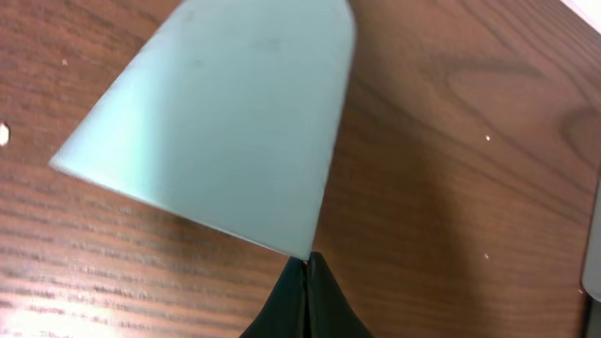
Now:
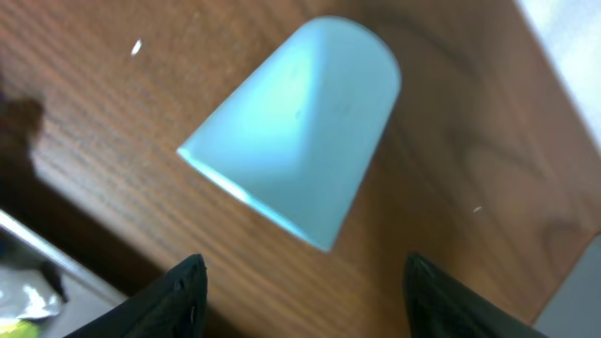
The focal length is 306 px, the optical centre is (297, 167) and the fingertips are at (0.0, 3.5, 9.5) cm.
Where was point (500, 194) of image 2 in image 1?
[504, 111]
